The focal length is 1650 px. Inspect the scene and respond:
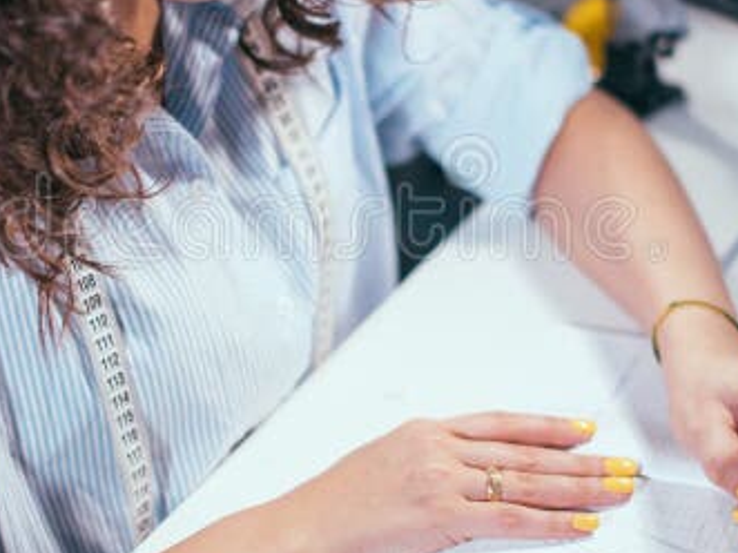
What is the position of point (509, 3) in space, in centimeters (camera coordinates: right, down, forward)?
(11, -22, 132)

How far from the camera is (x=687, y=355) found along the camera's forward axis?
1.06 meters

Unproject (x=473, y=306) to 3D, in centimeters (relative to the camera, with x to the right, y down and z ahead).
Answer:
(8, 2, 120)

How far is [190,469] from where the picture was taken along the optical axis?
111 cm

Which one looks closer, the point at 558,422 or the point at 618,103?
the point at 558,422

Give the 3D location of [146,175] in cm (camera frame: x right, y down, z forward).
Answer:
(-15, -7, 107)

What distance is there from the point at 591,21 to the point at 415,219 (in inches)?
10.2

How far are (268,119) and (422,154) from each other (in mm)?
335

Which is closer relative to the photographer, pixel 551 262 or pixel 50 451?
pixel 50 451

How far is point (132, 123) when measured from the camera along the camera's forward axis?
101 cm

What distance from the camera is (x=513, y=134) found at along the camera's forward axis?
1.28 m

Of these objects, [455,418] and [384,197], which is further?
[384,197]

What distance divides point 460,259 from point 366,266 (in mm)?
75

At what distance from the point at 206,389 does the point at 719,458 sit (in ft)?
1.10

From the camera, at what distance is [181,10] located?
44.4 inches

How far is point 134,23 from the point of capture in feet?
3.49

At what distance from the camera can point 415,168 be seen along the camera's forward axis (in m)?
1.52

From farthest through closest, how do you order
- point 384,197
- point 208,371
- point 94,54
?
point 384,197
point 208,371
point 94,54

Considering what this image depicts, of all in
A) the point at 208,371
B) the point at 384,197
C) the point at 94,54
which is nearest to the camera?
the point at 94,54

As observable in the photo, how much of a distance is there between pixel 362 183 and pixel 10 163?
1.30ft

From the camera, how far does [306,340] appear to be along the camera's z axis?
1.17 meters

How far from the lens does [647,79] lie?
138 cm

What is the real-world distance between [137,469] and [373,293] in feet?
1.01
